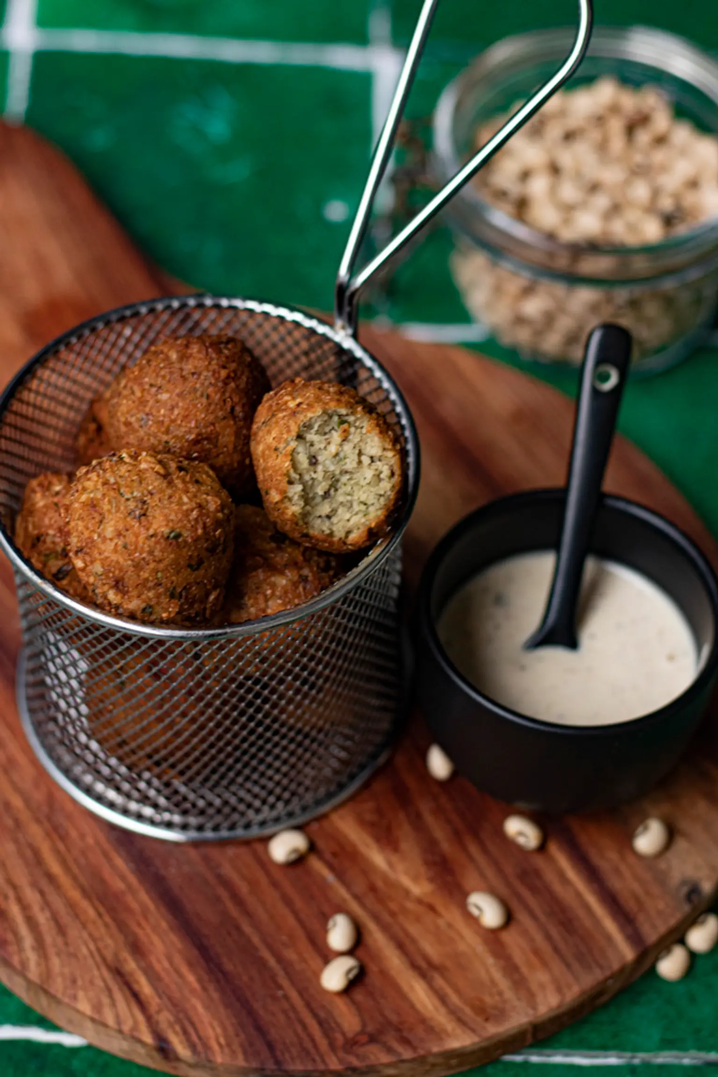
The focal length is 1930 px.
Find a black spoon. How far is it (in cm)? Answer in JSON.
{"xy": [585, 479], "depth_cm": 45.9}
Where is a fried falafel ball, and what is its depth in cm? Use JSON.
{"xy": [151, 535], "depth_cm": 40.5}
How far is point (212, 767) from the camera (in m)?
0.461
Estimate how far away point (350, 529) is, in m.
0.423
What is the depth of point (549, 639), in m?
0.473
